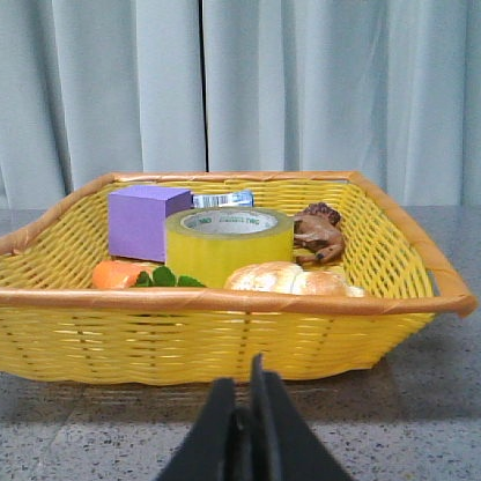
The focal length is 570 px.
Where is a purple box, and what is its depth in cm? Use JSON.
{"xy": [147, 223], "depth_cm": 51.8}
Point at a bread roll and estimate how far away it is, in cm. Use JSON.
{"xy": [281, 278], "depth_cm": 32.8}
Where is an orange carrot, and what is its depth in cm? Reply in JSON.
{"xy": [118, 273], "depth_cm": 38.1}
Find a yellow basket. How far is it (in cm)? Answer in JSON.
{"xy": [171, 328], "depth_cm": 27.7}
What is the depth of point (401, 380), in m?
0.338
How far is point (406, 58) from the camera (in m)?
0.703
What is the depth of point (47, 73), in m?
0.752
